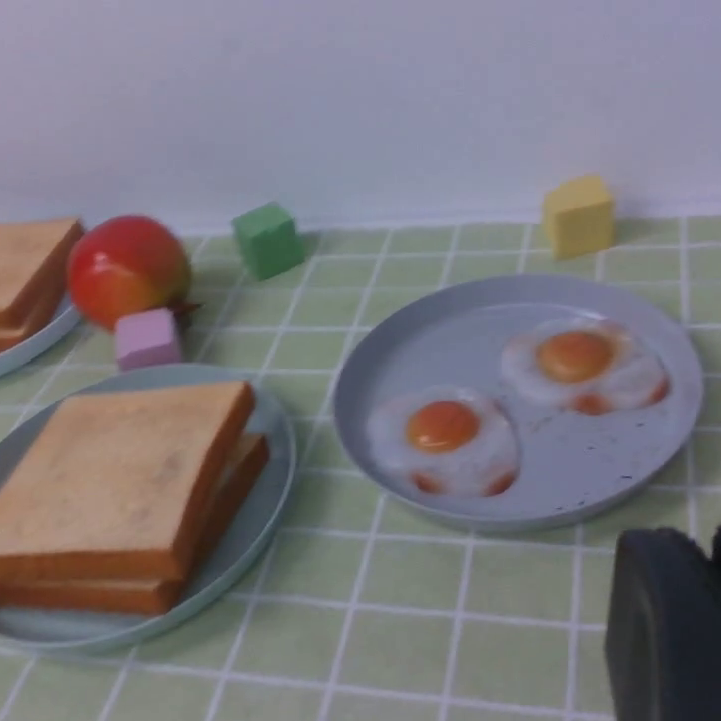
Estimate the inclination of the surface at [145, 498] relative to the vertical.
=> 83 degrees
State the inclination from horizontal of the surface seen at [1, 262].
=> 0 degrees
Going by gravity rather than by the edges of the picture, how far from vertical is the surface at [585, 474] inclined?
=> 89 degrees
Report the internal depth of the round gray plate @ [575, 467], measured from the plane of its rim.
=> 17 mm
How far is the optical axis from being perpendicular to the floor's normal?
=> 39 degrees
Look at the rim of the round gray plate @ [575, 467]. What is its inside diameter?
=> 180 mm
